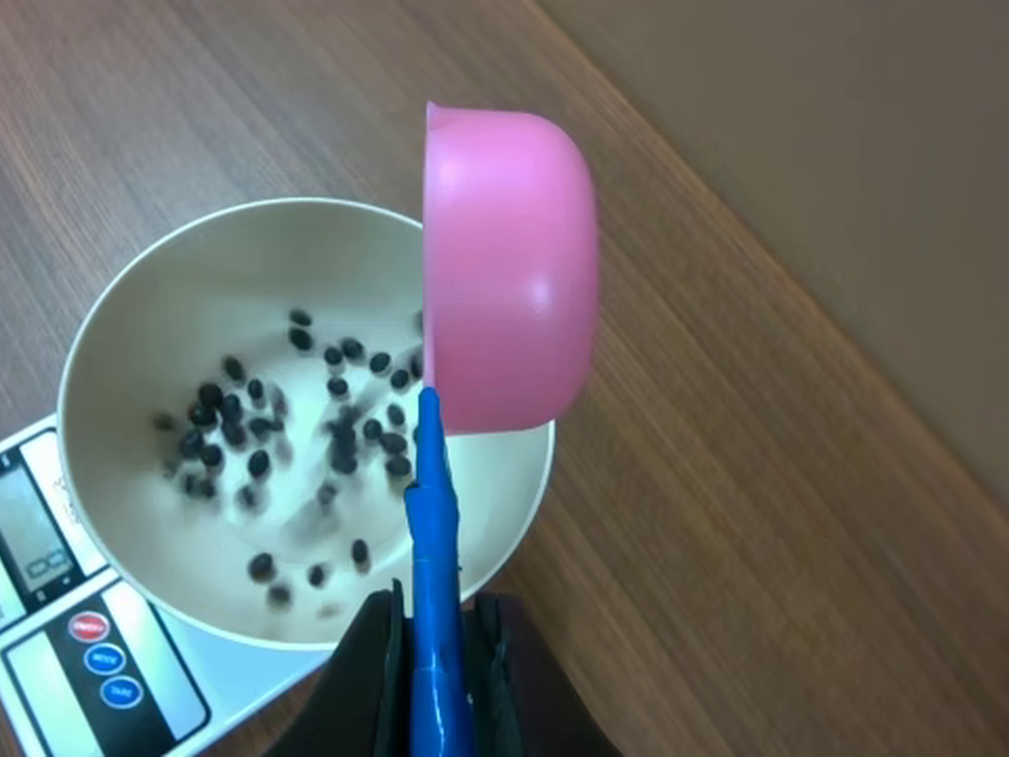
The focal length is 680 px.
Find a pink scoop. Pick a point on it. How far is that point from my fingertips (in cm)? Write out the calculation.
Where the fingertips would meet: pixel (447, 627), depth ≈ 9.5 cm
Pink scoop: pixel (509, 209), depth ≈ 13.4 cm
Ahead = object depth - fingertip depth = 13.4 - 9.5 = 3.9 cm
Right of the fingertips ≈ 1.2 cm
Down from the fingertips ≈ -6.8 cm
Total distance = √(ahead² + right² + down²) = √(3.9² + 1.2² + (-6.8)²) = 7.9 cm
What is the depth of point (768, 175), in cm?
43.2
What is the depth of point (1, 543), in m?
0.273
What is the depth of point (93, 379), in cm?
23.3
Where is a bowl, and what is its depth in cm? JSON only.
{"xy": [272, 259], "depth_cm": 27.8}
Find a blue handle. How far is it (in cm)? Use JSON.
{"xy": [440, 707], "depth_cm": 7.3}
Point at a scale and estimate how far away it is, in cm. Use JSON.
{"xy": [122, 682], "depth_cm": 25.9}
